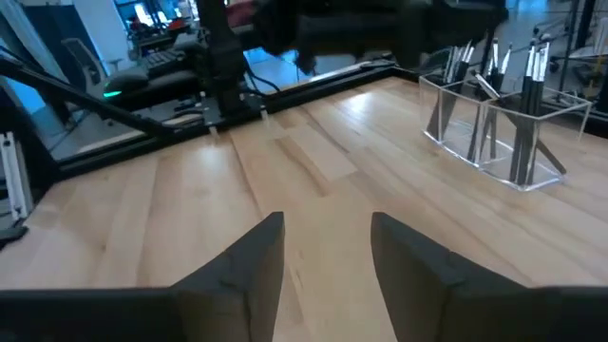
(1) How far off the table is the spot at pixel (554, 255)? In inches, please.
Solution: About 0.0 inches.
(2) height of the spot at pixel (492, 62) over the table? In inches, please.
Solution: About 3.6 inches.
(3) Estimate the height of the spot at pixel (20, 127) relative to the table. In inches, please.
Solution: About 4.2 inches.
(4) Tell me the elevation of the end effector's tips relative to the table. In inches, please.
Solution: About 5.7 inches.
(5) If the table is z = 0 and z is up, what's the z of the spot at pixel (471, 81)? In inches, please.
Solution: About 2.8 inches.
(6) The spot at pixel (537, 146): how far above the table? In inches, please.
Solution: About 1.6 inches.
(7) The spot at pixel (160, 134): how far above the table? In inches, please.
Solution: About 0.9 inches.
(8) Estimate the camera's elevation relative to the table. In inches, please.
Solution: About 8.6 inches.
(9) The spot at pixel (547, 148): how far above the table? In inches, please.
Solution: About 1.4 inches.
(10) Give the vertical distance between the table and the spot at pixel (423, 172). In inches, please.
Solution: About 0.0 inches.
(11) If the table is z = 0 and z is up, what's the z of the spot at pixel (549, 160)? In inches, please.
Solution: About 0.8 inches.
